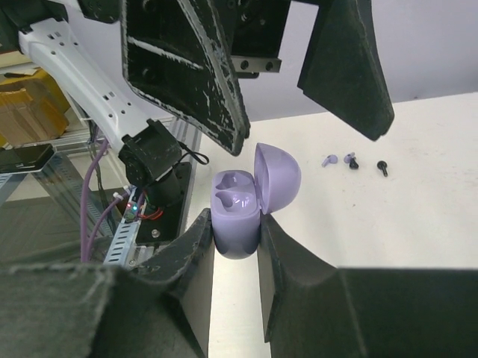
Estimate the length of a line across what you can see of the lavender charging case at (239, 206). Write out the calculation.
Physical size ≈ 4.8 cm
Endpoints: (214, 240), (282, 150)
Size in pixels = √((282 − 214)² + (240 − 150)²) = 113 px
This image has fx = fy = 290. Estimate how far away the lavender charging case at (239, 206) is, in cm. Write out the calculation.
Depth = focal length × physical size / size in pixels = 290 × 4.8 / 113 = 12.3 cm
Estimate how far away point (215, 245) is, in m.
0.128
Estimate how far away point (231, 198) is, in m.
0.126
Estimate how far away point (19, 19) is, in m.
0.370
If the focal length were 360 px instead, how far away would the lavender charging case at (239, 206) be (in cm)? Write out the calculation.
Depth = focal length × physical size / size in pixels = 360 × 4.8 / 113 = 15.3 cm
